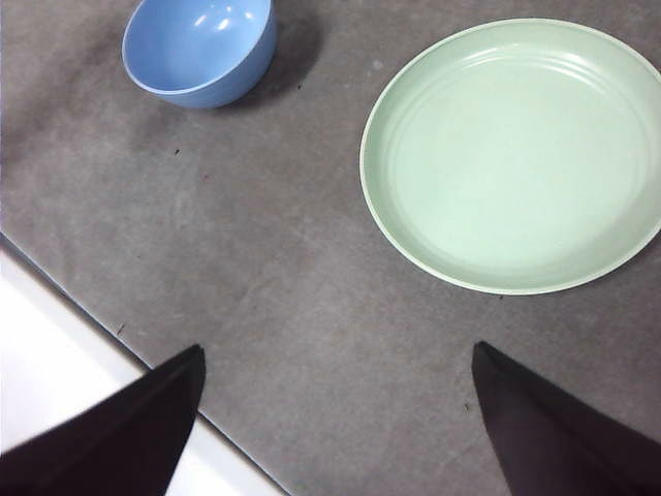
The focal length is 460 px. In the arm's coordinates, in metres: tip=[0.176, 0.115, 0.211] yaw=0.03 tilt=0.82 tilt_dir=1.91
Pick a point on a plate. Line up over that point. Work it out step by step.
Plate: pixel (510, 155)
Going straight down, the gripper lands at: (432, 408)
Gap right in the picture ≈ 0.067 m
Gap up in the picture ≈ 0.166 m
Picture right, in the arm's axes = (cos(yaw), sin(yaw)) = (cos(0.03), sin(0.03)) = (1.000, 0.030)
Picture up, in the arm's axes = (-sin(yaw), cos(yaw)) = (-0.030, 1.000)
Move = gap right × picture right + gap up × picture up = 0.067 × (1.000, 0.030) + 0.166 × (-0.030, 1.000) = (0.062, 0.168) m
Goal = tip + move = (0.176, 0.115) + (0.062, 0.168) = (0.238, 0.283) m
Distance to move = √(0.062² + 0.168²) = 0.179 m
Lined up to begin with (within 0.02 m)? 0.179 ≥ 0.02, so no
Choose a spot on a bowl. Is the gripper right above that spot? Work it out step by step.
Bowl: pixel (196, 54)
Going straight down, the gripper lands at: (432, 408)
Gap right in the picture ≈ -0.191 m
Gap up in the picture ≈ 0.313 m
Picture right, in the arm's axes = (cos(yaw), sin(yaw)) = (cos(0.03), sin(0.03)) = (1.000, 0.030)
Picture up, in the arm's axes = (-sin(yaw), cos(yaw)) = (-0.030, 1.000)
Move = gap right × picture right + gap up × picture up = -0.191 × (1.000, 0.030) + 0.313 × (-0.030, 1.000) = (-0.200, 0.307) m
Goal = tip + move = (0.176, 0.115) + (-0.200, 0.307) = (-0.024, 0.422) m
Distance to move = √((-0.200)² + 0.307²) = 0.366 m
Lined up (within 0.02 m)? 0.366 ≥ 0.02, so no
